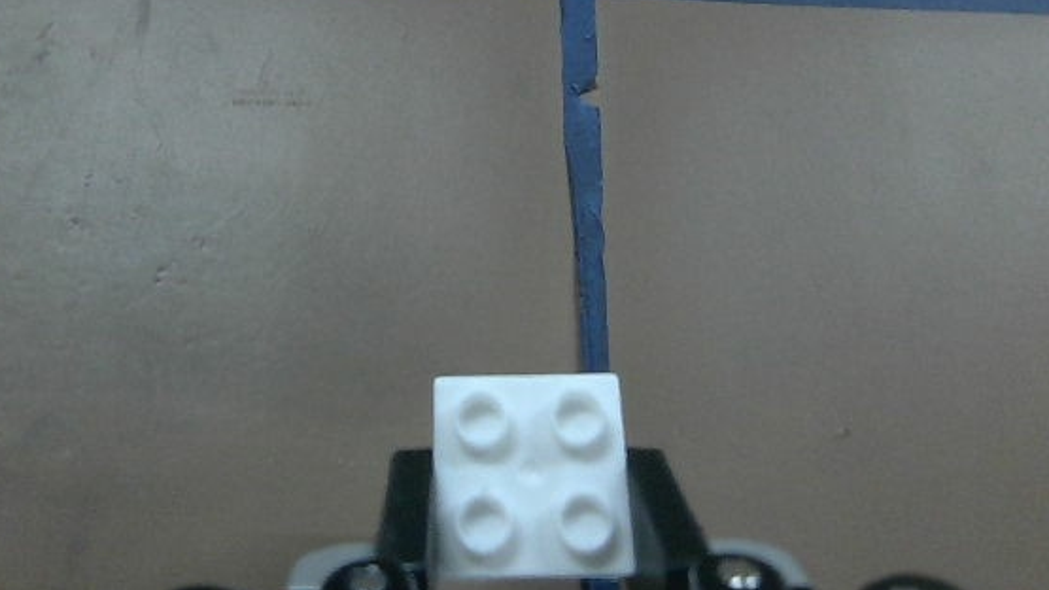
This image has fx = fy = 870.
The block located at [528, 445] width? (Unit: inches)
Approximately 1.2 in.
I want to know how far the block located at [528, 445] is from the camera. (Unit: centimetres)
It's about 14.3 cm away.
